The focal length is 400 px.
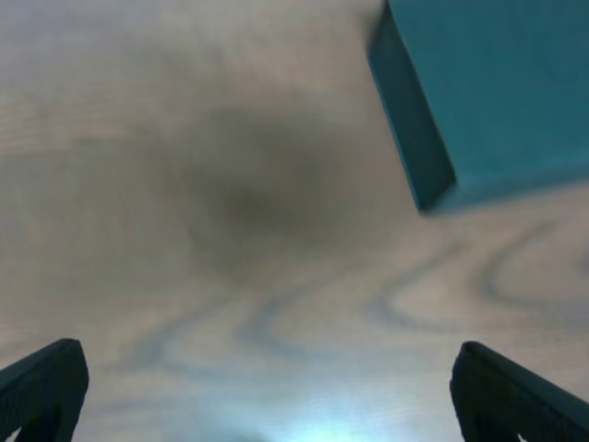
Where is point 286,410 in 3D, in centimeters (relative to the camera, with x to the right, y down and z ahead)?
(-0.7, 15.4, 32.4)

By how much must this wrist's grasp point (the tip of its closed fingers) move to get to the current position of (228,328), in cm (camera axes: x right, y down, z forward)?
(-4.9, 5.9, 24.5)

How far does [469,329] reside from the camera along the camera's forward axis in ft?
1.14

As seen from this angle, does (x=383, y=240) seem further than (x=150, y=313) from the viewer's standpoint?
Yes

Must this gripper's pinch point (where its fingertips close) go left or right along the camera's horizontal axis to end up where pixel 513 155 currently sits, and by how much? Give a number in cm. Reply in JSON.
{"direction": "right", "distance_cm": 16.6}

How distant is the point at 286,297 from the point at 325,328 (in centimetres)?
4.2

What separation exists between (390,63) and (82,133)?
30.6 centimetres

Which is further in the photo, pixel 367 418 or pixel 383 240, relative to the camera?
pixel 383 240

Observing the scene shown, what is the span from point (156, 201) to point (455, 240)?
278 mm

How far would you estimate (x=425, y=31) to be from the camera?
330 mm

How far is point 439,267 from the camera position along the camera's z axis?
362mm

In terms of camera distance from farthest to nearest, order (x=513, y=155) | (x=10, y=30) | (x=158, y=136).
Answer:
(x=10, y=30)
(x=158, y=136)
(x=513, y=155)

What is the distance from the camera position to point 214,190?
375 millimetres

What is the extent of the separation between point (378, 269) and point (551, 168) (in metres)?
0.15

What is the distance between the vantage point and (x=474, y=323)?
34.9cm

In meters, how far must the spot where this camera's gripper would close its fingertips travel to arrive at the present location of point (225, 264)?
0.27

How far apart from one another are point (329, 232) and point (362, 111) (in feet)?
0.43

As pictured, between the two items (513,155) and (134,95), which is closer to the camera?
(513,155)

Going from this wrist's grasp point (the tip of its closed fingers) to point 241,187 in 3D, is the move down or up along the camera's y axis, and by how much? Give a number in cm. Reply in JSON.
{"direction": "up", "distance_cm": 6.6}

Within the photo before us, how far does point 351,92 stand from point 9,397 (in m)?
0.39

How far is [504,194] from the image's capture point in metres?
0.35

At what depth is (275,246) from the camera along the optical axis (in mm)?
362

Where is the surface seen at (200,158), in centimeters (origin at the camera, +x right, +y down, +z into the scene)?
(-9.2, -6.0, 38.3)

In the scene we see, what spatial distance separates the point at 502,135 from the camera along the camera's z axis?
0.995 ft

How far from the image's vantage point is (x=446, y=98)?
312 mm

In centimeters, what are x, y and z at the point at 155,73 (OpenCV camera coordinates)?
(-14.7, -15.6, 40.9)

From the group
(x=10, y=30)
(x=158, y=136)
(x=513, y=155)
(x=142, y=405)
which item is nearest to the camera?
(x=513, y=155)
